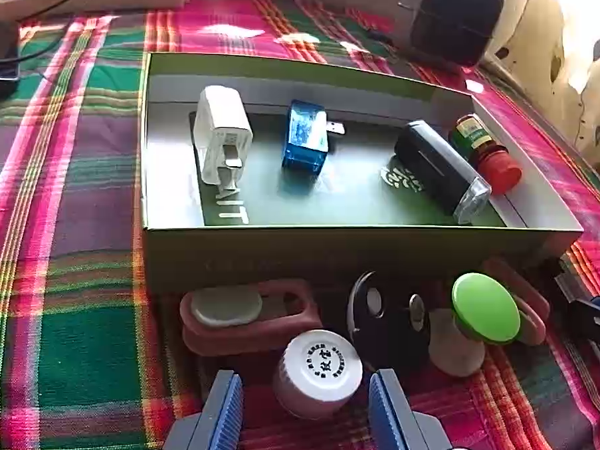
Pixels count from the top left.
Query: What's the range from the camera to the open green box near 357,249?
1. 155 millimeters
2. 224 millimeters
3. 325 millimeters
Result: 1
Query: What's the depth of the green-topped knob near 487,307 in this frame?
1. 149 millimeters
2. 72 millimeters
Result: 1
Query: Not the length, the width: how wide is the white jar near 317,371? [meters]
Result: 0.026 meters
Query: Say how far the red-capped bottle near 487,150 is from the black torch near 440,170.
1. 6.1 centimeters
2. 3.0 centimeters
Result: 1
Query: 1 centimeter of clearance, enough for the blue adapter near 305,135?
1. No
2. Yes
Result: 1
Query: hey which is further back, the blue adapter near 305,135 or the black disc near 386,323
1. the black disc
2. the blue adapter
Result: 2
